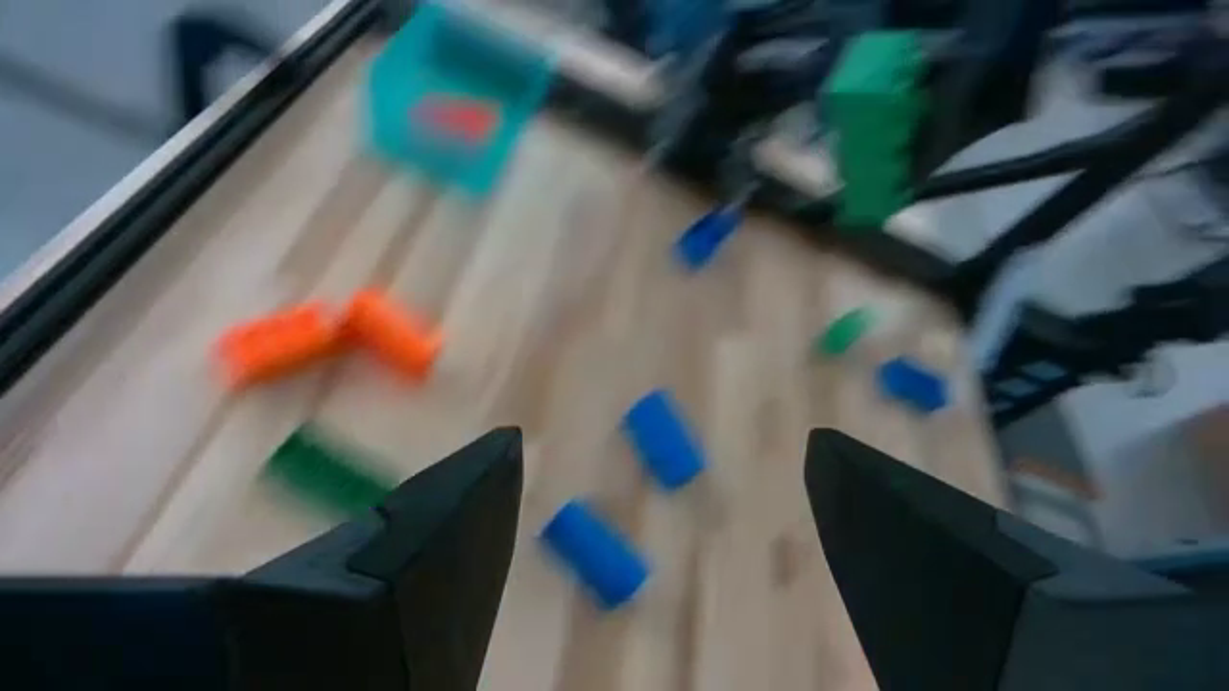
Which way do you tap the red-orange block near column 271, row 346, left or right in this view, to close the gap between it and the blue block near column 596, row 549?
right
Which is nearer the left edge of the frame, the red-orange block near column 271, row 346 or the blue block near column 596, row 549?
the red-orange block
